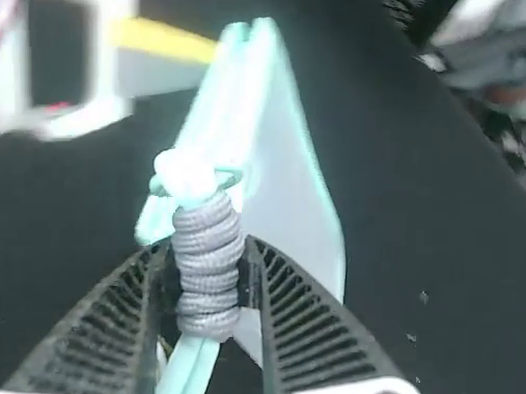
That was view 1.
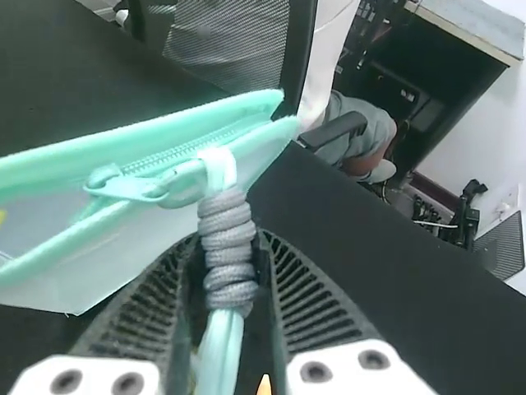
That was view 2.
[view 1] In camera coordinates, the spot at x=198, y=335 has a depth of 12.6 centimetres.
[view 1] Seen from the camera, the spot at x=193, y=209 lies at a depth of 12.2 centimetres.
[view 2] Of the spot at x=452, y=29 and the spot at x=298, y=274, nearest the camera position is the spot at x=298, y=274.
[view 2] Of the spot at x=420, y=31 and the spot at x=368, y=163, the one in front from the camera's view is the spot at x=368, y=163.
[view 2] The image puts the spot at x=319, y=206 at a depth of 44.1 centimetres.
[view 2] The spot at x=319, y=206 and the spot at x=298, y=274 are 34.0 centimetres apart.
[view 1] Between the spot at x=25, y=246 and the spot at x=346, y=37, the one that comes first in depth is the spot at x=25, y=246.
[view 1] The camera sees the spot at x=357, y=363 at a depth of 8.8 centimetres.
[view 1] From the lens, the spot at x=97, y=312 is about 10.0 centimetres away.
